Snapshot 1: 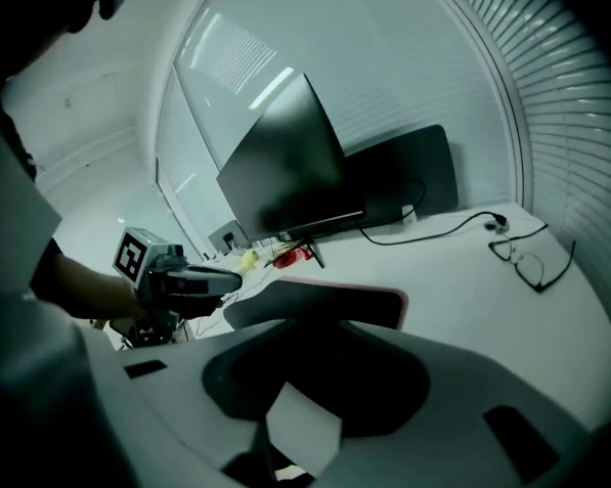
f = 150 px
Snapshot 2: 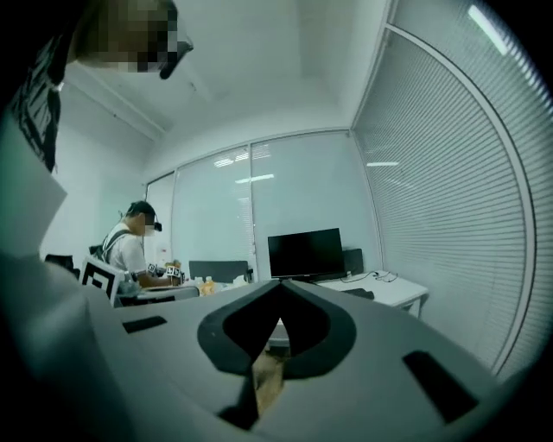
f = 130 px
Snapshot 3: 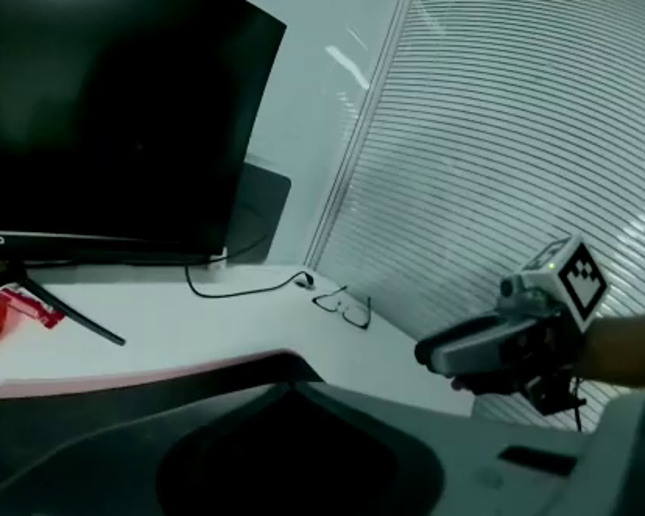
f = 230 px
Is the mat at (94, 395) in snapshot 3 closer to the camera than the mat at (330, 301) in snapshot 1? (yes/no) yes
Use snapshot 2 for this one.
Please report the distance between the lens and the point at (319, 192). 128.0 cm
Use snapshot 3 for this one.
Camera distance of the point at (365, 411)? 7.7 cm
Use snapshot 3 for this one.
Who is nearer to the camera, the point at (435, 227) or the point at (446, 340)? the point at (446, 340)
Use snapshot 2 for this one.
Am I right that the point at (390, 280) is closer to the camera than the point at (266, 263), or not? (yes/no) yes
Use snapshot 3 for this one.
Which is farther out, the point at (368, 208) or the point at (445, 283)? the point at (368, 208)
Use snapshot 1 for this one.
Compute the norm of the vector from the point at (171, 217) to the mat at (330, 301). 320.3 cm
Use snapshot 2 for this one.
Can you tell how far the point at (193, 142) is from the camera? 175.6 cm
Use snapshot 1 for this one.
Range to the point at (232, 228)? 107.5 cm
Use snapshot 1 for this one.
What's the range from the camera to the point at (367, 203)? 46.5 cm
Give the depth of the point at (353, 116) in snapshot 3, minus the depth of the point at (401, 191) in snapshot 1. 30.5 cm
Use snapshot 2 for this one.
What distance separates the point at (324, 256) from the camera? 100.5 cm
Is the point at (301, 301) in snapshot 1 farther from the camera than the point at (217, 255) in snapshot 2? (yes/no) no
